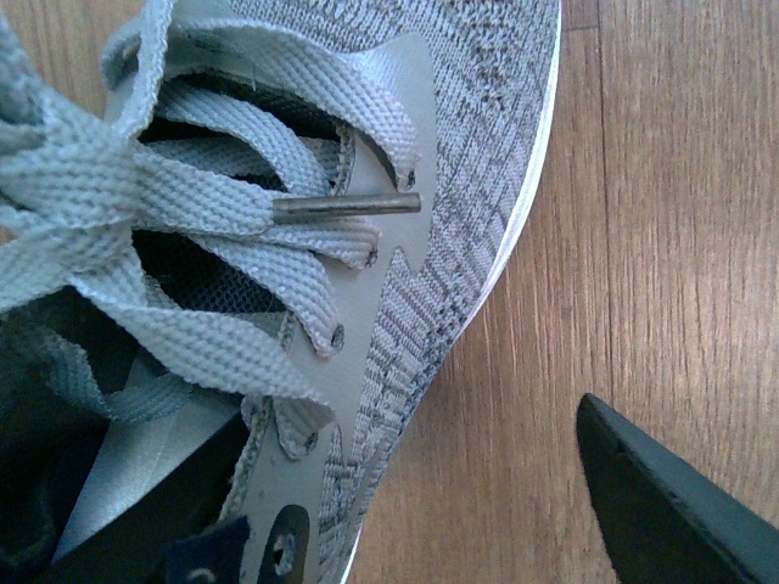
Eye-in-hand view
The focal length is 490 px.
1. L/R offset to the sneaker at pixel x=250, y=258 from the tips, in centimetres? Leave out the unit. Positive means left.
2.7
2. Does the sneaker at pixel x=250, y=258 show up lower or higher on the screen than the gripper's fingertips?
higher
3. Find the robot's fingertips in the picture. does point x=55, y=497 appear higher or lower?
lower
